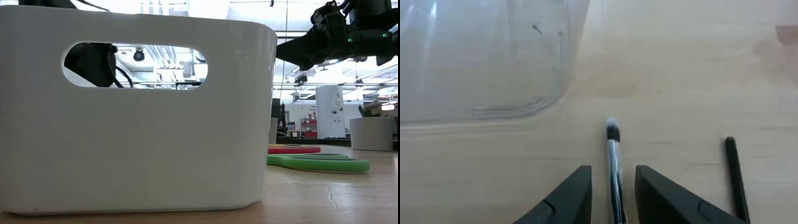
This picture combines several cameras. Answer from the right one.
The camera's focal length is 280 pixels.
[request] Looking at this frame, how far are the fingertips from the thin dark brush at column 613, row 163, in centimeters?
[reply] 0.5 centimeters
